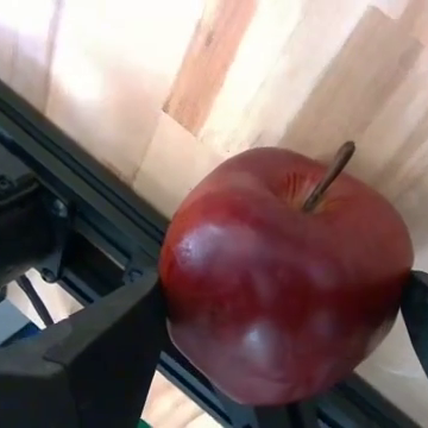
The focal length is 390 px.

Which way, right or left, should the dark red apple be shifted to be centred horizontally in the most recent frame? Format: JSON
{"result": "left"}
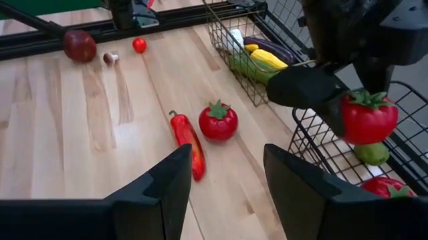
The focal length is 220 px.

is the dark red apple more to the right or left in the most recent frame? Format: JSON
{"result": "left"}
